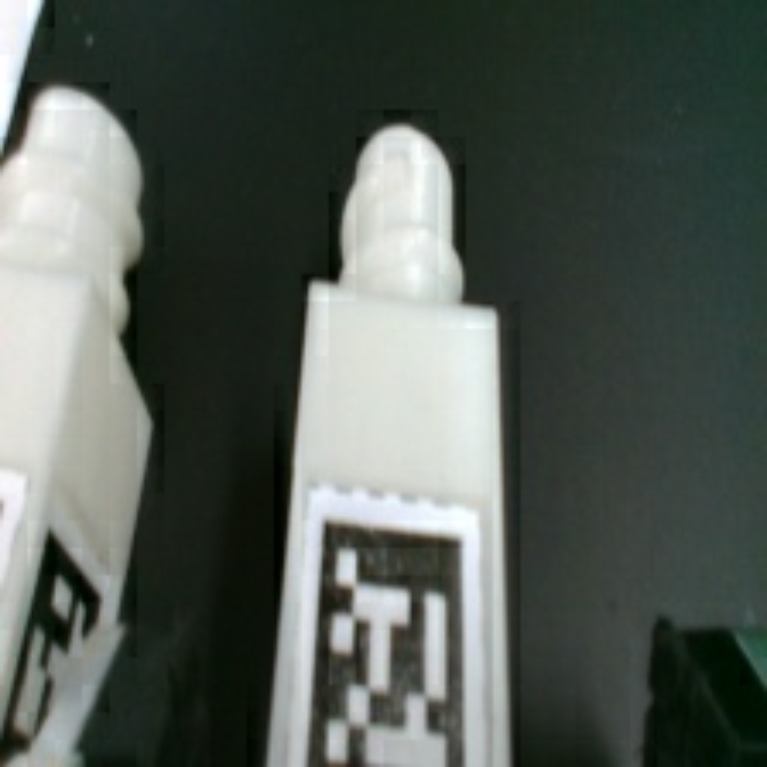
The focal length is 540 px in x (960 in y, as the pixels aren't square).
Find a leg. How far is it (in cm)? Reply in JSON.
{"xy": [395, 515], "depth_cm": 7.4}
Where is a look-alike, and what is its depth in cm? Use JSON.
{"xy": [70, 378], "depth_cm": 7.8}
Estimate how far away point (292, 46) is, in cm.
14.0
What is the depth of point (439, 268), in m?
0.093
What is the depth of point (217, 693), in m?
0.096
